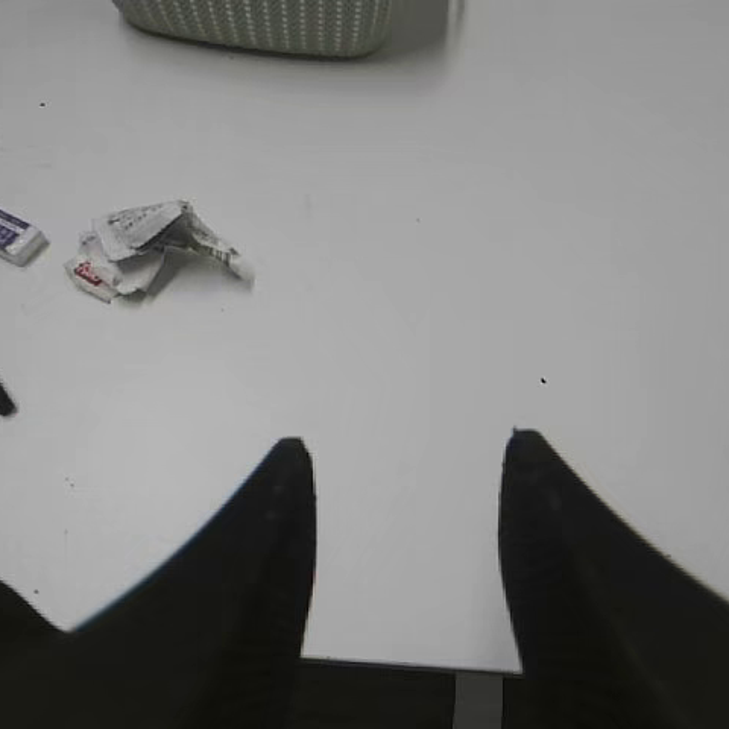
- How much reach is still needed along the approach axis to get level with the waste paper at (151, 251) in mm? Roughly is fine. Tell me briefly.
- Something like 254 mm.
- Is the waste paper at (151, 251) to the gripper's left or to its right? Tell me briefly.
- Looks like left.
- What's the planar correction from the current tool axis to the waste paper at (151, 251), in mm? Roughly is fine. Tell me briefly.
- The gripper should go 123 mm left and 40 mm down.
